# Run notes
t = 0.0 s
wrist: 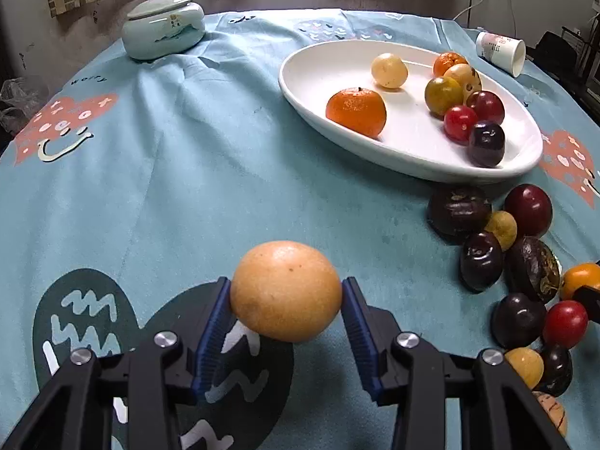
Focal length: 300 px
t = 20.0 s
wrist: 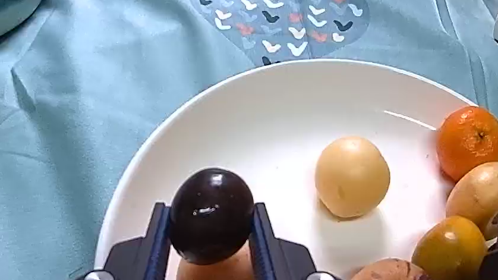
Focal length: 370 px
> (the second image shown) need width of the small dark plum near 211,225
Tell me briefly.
Close to 25 mm.
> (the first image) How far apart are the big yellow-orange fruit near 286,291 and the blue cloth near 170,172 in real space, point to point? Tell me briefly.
It comes to 141 mm.
